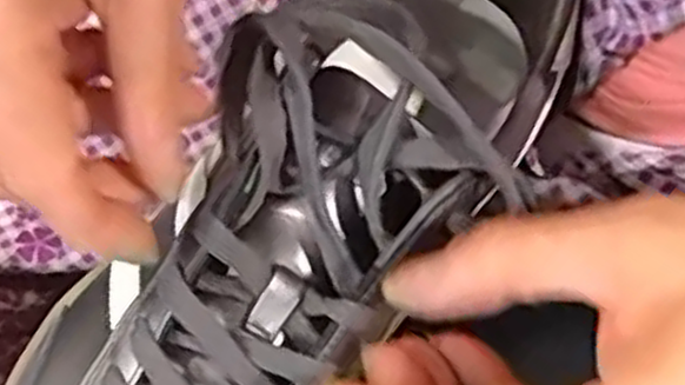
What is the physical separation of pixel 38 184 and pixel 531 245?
0.361 feet

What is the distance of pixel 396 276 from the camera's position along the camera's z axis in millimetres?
209

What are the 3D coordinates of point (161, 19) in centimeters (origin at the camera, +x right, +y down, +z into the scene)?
(-4.1, -3.9, 20.1)

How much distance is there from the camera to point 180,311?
0.755ft

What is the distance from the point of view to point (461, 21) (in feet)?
1.100

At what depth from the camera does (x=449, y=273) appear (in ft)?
0.664

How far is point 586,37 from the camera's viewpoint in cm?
29.1

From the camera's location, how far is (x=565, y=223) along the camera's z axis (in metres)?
0.196

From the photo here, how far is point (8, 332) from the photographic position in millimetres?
448

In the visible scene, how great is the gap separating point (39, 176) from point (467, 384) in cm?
11.7

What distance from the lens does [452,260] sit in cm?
20.3

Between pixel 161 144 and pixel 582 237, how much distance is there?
3.95 inches

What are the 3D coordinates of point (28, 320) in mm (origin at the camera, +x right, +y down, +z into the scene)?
(-164, 67, 446)

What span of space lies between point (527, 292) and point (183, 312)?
9.0cm

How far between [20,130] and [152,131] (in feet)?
0.115

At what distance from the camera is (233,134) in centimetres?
23.5

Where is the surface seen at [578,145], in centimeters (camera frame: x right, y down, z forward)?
(8.2, -1.6, 31.9)
